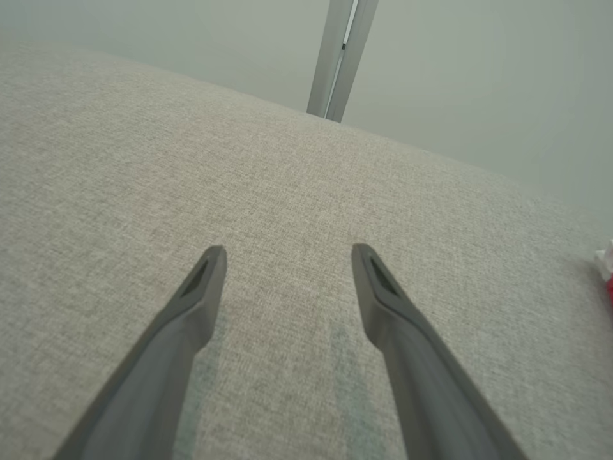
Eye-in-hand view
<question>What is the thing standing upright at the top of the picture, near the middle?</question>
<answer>A grey metal post or frame strip</answer>
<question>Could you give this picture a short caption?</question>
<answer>A gripper's two grey fingers reach over a bare, speckled beige surface beside a pale wall.</answer>
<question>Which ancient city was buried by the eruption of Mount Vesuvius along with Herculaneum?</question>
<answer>Pompeii was buried along with Herculaneum when Vesuvius erupted in AD 79.</answer>
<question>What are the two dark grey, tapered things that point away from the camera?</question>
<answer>They are the fingers of the gripper that the camera is mounted on.</answer>
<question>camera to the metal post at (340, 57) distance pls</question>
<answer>0.571 m.</answer>
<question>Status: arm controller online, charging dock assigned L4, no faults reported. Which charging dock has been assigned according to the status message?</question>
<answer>The assigned charging dock is L4.</answer>
